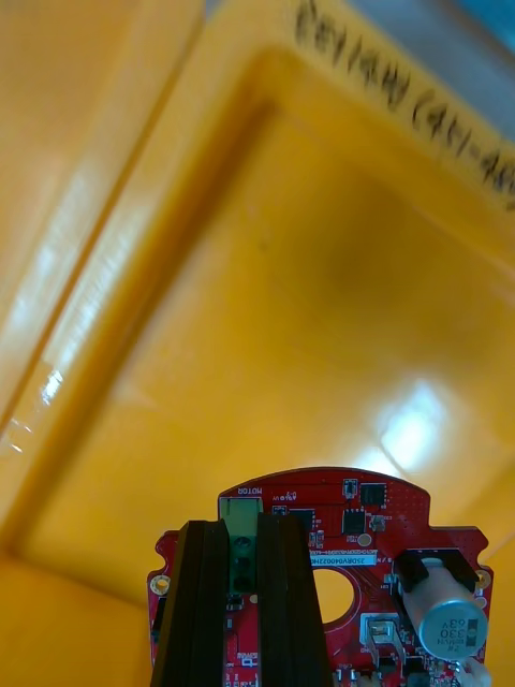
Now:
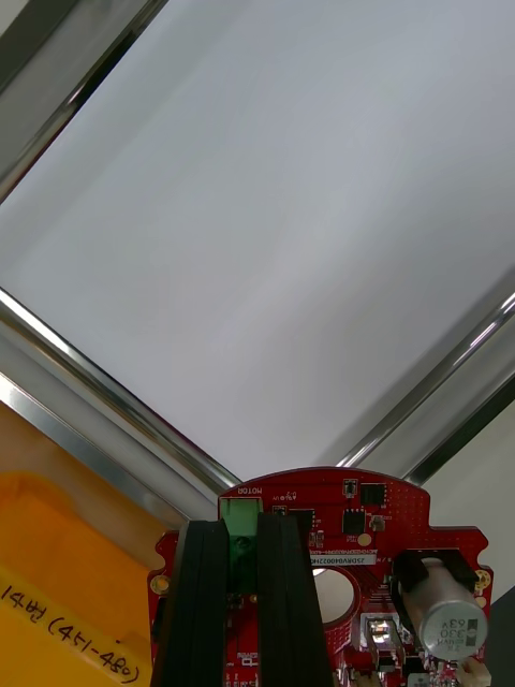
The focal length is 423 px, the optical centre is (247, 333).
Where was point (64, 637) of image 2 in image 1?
[434, 129]
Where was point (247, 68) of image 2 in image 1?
out of view
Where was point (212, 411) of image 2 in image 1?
out of view
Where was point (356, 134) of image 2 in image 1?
out of view
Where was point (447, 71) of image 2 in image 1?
out of view
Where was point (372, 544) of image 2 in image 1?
moved
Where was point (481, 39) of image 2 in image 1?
out of view
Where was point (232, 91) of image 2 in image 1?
out of view
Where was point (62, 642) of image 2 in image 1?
[430, 141]
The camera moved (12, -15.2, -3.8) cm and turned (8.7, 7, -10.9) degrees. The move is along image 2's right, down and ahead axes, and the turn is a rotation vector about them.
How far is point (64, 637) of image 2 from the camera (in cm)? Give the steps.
Match in image 1: (434, 129)
Lens distortion: small
Without the rotation = (434, 129) rotated by (-8.7, -7, 10.9) degrees = (393, 240)
Parallax in y = 240 - 637 = -397 px
Pixels from centre = 240 - 333 = -93 px
Depth = (focal length * move down - pixels from centre * move ahead) / parallax = (423 * (-15.2) - (-93) * (-3.8)) / (-397) = (-6429.6 - 353.4) / (-397) = -6783 / (-397) = 17.1 cm
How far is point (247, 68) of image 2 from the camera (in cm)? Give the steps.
Match in image 1: out of view, so can't triangulate
Depth by eye ~ 18.5 cm
